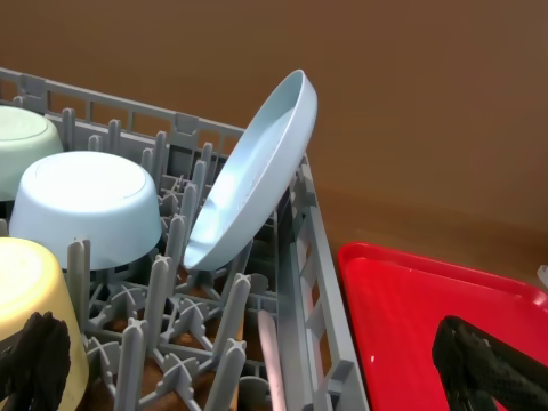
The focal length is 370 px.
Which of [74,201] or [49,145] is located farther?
[49,145]

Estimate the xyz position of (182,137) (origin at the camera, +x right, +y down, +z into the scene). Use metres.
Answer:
(-0.115, -0.084, 0.454)

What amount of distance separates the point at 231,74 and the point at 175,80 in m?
0.085

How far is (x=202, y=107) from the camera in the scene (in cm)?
57.5

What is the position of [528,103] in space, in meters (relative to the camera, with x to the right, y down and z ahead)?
(0.399, -0.161, 0.603)

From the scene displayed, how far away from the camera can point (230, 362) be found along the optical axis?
0.184 meters

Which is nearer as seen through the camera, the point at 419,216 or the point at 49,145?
the point at 49,145

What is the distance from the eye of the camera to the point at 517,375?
0.226 ft

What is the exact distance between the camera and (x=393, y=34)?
54.0 centimetres

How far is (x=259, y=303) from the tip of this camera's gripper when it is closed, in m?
0.236

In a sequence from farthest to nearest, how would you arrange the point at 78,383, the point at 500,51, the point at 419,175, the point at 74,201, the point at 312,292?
the point at 419,175 → the point at 500,51 → the point at 312,292 → the point at 74,201 → the point at 78,383

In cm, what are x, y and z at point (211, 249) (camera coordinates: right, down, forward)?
(-4.1, 2.9, 24.2)

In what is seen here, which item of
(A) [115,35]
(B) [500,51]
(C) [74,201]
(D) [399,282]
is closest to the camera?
(C) [74,201]

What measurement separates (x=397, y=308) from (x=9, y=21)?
63.3 cm

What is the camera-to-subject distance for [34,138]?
1.005ft

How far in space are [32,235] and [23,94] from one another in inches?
10.82

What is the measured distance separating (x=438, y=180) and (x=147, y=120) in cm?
49.6

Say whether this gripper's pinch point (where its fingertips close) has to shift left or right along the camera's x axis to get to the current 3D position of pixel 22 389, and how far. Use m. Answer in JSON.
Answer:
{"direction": "left", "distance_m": 0.048}

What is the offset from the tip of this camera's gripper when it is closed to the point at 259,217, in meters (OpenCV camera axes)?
(-0.003, -0.026, 0.139)

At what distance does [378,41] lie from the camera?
0.543 metres

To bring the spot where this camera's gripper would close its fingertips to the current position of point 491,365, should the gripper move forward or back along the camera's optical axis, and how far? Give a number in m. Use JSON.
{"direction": "back", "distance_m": 0.019}

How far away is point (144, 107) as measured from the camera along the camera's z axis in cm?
43.6

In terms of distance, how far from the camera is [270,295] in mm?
339

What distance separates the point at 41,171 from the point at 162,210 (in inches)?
5.72

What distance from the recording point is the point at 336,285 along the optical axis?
0.239 meters

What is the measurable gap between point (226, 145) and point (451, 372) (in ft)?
1.327

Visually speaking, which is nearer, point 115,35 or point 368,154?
point 115,35
